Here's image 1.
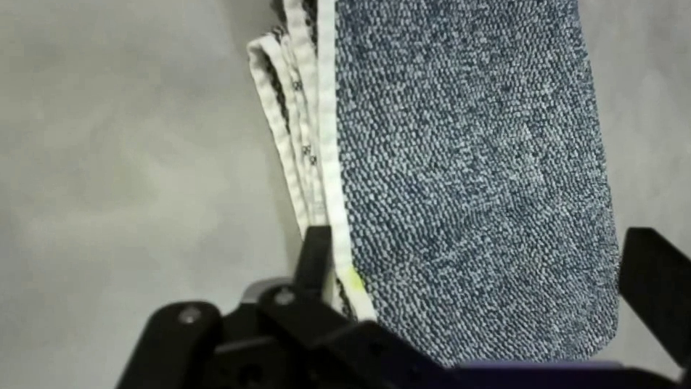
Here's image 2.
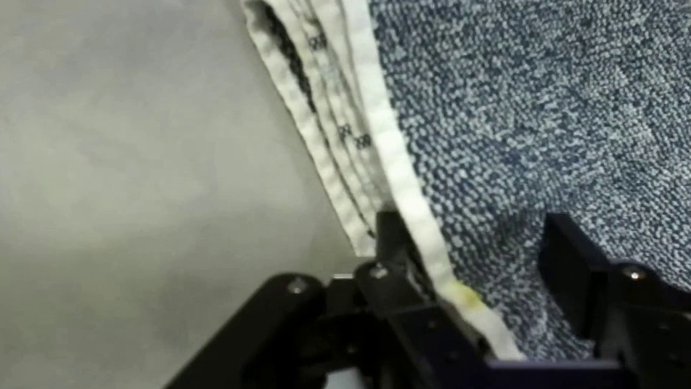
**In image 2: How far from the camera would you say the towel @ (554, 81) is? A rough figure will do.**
18 cm

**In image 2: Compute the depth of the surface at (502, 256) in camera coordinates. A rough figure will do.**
16 cm

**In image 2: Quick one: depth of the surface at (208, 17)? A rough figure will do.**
16 cm

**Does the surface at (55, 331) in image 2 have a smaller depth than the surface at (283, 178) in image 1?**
yes

